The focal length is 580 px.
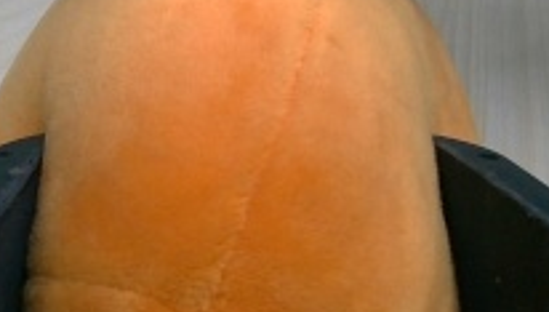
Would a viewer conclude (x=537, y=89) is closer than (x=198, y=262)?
No

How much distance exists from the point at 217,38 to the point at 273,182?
0.021m

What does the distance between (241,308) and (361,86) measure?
34 millimetres

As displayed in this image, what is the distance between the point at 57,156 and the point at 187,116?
0.80 inches

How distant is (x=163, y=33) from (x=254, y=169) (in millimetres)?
23

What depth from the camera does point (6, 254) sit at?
70 mm

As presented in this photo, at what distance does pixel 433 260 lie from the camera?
8.2cm

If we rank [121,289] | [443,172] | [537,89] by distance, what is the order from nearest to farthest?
[121,289], [443,172], [537,89]

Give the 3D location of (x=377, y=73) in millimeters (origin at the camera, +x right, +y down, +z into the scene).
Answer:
(14, -12, 85)

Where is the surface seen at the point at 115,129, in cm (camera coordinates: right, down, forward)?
(-2.1, -0.4, 7.6)

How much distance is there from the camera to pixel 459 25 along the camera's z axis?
270mm

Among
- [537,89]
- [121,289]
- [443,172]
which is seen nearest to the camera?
[121,289]

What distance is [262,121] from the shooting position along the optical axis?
3.01 inches

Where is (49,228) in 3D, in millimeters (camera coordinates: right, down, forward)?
(-31, 10, 76)

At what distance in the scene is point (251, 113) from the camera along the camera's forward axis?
0.251 ft

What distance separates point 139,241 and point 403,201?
0.035 m

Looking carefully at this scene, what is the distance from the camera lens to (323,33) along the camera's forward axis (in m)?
0.082

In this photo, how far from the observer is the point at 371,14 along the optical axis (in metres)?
0.089

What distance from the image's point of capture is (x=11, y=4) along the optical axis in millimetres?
244

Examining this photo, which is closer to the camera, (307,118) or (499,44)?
(307,118)

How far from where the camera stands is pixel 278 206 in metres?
0.074

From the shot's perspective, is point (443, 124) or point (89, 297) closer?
point (89, 297)

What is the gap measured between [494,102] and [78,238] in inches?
8.02
